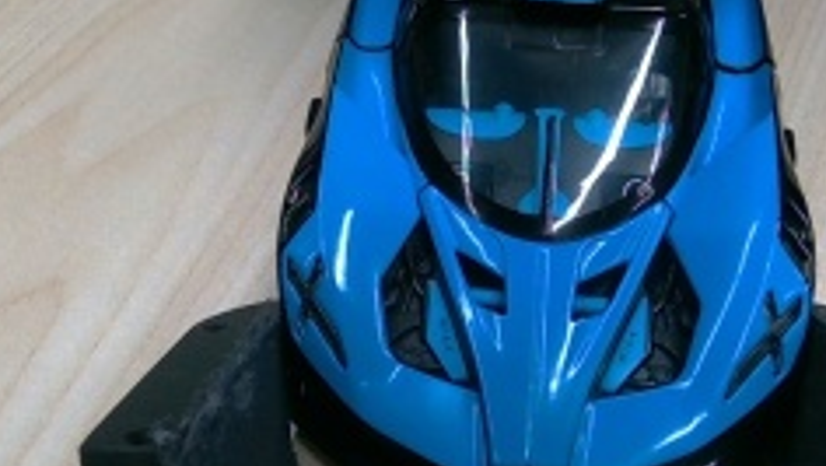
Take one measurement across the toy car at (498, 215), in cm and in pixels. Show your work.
Actual span ~ 5.9 cm
Edge pixels: (288, 189), (809, 255)
Span in the image = sqrt((809 - 288)**2 + (255 - 189)**2) = 525 px
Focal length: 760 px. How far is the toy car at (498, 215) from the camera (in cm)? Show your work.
Depth = focal length * actual span / span in the image = 760 * 5.9 / 525 = 8.5 cm
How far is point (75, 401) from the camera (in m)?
0.11
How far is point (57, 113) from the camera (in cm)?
13.6
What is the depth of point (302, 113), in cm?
13.5
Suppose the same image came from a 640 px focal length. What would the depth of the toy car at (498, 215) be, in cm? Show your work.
Depth = focal length * actual span / span in the image = 640 * 5.9 / 525 = 7.2 cm
